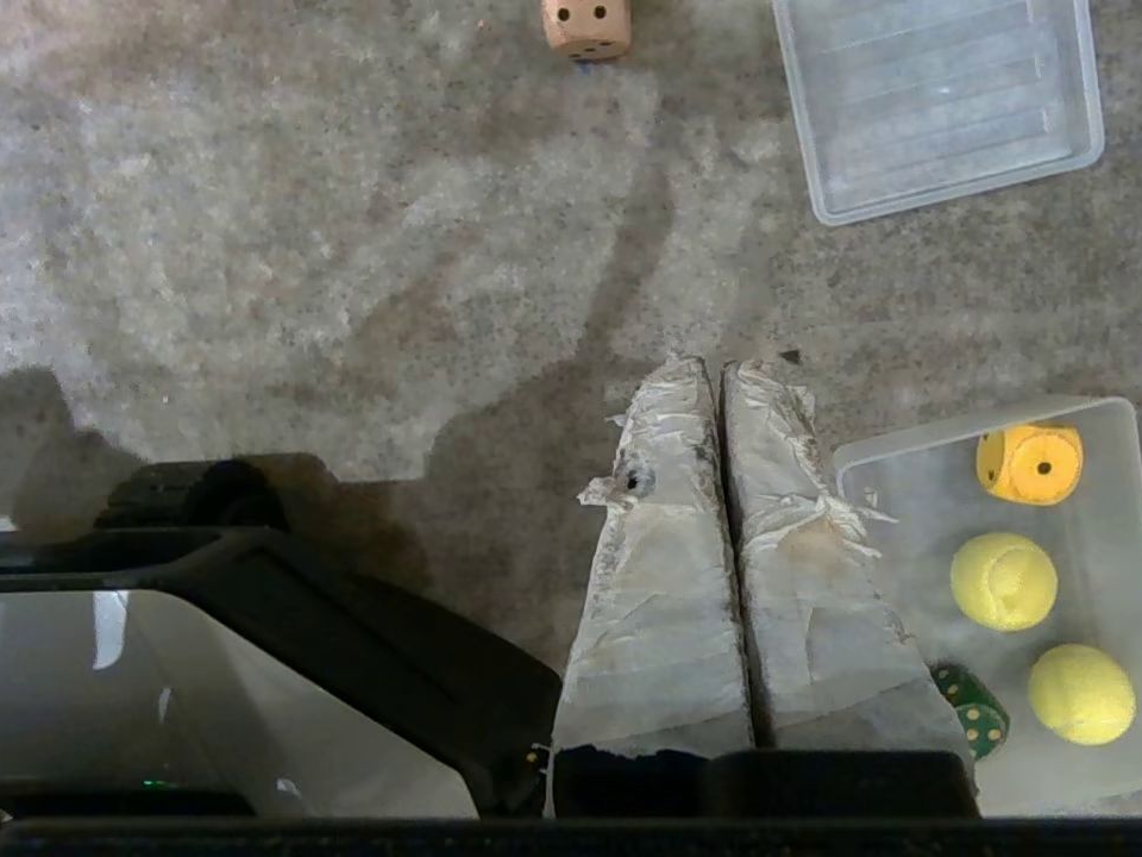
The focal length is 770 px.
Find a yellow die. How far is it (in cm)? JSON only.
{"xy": [1028, 454], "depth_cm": 47.7}
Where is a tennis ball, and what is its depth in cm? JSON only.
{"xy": [1002, 563], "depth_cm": 49.2}
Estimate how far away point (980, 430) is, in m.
0.458
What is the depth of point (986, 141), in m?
0.489
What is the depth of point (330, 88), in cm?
51.2
